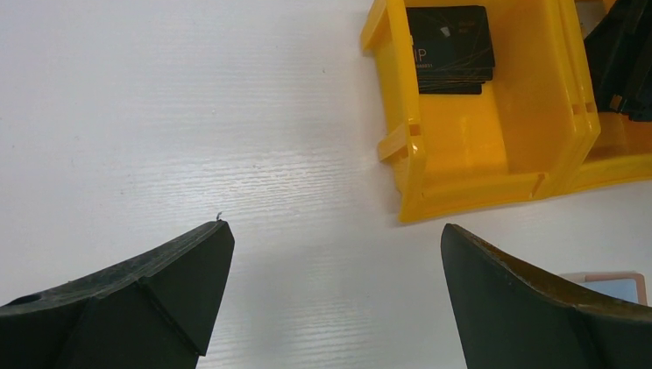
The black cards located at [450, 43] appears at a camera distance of 301 mm.
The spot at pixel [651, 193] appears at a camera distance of 322 mm.
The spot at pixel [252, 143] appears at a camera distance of 288 mm.
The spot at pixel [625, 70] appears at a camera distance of 234 mm.
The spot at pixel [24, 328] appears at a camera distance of 58 mm.
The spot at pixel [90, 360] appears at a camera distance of 71 mm.
